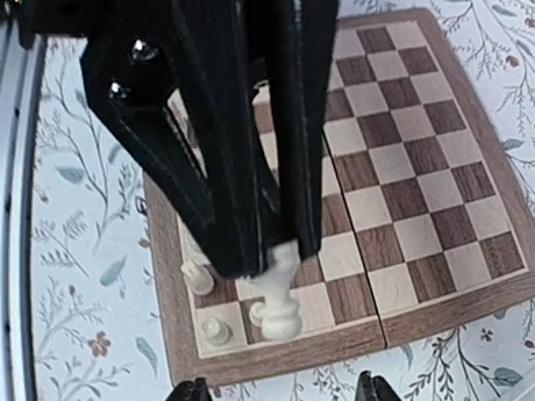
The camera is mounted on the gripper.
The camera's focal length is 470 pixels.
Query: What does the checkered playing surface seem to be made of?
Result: Wood
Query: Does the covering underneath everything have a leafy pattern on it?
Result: Yes, it has leaves and branches.
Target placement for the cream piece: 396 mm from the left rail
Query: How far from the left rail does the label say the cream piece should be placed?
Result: The label says it should be placed 396 mm from the left rail.
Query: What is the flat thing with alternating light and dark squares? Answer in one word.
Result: Chessboard
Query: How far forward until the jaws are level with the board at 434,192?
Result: about 229 millimeters
